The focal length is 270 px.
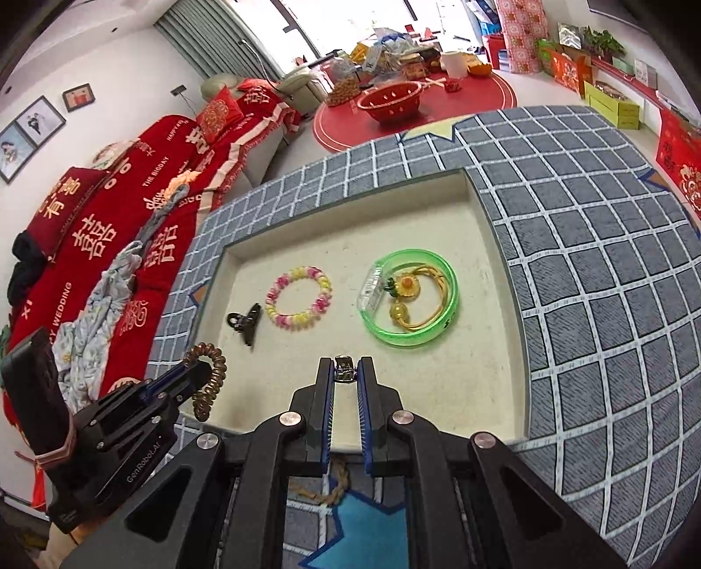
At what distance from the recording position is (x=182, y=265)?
43.8cm

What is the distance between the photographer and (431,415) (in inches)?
5.99

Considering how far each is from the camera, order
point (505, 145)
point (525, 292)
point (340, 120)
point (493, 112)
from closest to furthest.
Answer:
point (525, 292) < point (505, 145) < point (493, 112) < point (340, 120)

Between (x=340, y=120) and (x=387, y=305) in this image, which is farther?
(x=340, y=120)

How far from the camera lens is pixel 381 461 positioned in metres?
0.064

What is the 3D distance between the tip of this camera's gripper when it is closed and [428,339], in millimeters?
71

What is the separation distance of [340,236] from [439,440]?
9.03 inches

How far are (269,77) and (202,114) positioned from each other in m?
1.252

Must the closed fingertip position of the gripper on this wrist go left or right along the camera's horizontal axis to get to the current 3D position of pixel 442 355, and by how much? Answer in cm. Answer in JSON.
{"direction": "right", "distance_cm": 6.5}

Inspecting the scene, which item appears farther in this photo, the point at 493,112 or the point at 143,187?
the point at 143,187

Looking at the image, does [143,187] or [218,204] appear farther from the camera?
[143,187]

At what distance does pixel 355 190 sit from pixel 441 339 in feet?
0.682

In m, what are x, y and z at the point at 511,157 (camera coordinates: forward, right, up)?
(0.219, 0.182, 0.153)

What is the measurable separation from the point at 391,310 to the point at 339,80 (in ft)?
4.075

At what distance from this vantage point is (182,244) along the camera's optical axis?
91.6cm

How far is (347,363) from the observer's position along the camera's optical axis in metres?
0.132

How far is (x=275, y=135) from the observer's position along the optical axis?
5.514 feet

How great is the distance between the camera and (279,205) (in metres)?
0.368

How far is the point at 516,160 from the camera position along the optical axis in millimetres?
214

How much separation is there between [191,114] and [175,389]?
297.5 cm

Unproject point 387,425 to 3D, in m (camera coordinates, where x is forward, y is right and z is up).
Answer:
(0.076, 0.014, -0.039)

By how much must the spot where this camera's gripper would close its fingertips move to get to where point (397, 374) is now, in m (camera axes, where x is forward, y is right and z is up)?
(0.046, 0.036, -0.015)

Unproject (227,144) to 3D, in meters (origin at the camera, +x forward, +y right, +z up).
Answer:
(1.288, -0.677, 0.906)

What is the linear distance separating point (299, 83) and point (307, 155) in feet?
2.689

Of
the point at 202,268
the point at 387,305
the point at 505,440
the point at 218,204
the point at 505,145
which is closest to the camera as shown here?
the point at 505,440

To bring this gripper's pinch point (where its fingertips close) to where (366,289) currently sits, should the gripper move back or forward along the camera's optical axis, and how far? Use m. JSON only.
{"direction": "forward", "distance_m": 0.071}

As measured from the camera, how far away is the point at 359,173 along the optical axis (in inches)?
12.46
